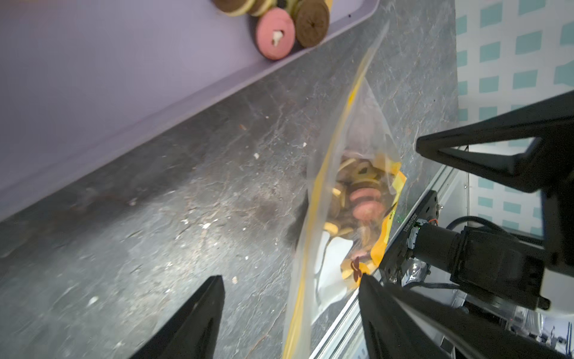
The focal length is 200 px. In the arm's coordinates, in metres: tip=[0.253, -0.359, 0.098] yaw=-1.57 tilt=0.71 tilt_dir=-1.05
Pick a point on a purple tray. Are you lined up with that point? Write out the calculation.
Purple tray: at (112, 69)
Spot straight below the gripper: (227, 229)
Offset right in the image ≈ -0.061 m
Offset up in the image ≈ 0.102 m
Image right, in the arm's axes = (cos(yaw), sin(yaw)) = (cos(-1.57), sin(-1.57)) = (0.001, -1.000)
Image up, in the arm's axes = (-sin(yaw), cos(yaw)) = (1.000, 0.001)
Move = offset right × image right + offset up × image up = -0.061 × (0.001, -1.000) + 0.102 × (1.000, 0.001) = (0.102, 0.061) m
Goal = tip + move = (0.253, -0.359) + (0.102, 0.061) = (0.355, -0.298) m
Distance to move = √(0.102² + 0.061²) = 0.119 m
Lined up (within 0.02 m)? 0.119 ≥ 0.02, so no
